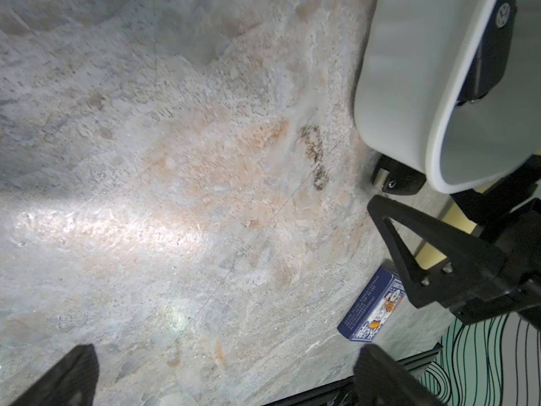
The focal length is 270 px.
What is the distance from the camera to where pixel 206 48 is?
0.414ft

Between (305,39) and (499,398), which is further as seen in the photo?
(499,398)

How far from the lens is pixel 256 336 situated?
25.9 centimetres

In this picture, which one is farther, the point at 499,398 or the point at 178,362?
the point at 499,398

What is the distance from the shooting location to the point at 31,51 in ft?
0.287

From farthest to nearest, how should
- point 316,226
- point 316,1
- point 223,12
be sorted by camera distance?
point 316,226 > point 316,1 > point 223,12

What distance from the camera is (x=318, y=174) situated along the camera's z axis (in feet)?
0.693

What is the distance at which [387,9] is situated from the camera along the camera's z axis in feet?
0.530

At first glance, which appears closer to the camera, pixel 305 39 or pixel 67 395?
pixel 67 395

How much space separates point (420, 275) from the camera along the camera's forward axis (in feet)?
0.787

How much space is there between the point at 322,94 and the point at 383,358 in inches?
5.56

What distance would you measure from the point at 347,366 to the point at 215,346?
281 mm

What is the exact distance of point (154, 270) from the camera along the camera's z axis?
0.524 feet

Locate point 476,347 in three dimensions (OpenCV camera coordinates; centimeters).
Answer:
(45.7, 30.8, 71.4)

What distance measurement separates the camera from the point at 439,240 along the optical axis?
0.214 m

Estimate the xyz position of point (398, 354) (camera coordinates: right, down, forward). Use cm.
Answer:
(23.4, 26.8, 56.7)

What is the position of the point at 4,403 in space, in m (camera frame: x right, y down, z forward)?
(-0.154, 0.110, 0.135)

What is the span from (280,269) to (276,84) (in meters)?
0.139

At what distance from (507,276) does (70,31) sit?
263 mm

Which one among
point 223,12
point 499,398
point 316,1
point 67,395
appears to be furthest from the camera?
point 499,398

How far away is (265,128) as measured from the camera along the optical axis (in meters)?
0.165

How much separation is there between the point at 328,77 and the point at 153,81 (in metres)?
0.109

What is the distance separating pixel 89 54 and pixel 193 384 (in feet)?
0.807
